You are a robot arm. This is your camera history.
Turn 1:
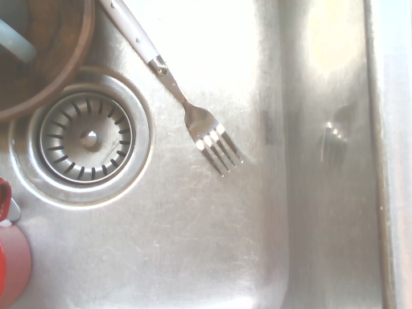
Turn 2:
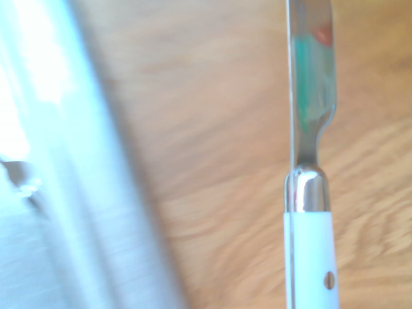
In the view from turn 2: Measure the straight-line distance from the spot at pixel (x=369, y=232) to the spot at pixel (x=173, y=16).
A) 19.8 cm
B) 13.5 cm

B

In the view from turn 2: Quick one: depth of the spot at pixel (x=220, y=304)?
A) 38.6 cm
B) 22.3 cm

B

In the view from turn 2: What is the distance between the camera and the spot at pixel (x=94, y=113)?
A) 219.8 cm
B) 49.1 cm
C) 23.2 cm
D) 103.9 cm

C

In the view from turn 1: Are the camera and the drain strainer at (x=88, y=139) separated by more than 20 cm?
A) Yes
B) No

A

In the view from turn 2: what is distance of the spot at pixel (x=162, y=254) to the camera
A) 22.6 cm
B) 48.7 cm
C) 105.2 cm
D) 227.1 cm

A

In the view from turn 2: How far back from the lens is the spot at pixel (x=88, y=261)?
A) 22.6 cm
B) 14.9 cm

A

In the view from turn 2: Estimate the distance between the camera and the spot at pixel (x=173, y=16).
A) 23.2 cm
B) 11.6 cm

A

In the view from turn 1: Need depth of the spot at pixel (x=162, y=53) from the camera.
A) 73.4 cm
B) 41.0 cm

B

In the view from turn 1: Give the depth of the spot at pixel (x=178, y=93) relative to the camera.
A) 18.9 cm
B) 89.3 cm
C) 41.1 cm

C

